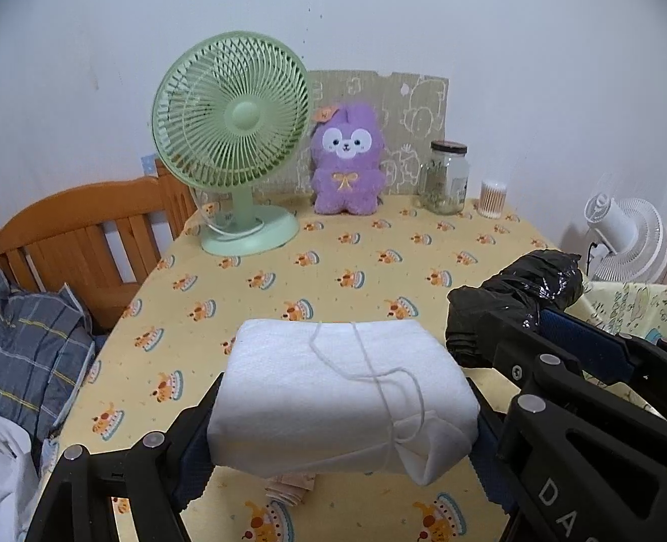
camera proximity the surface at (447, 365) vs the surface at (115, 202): the surface at (447, 365)
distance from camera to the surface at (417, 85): 21.6 in
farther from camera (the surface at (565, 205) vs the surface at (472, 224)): the surface at (565, 205)
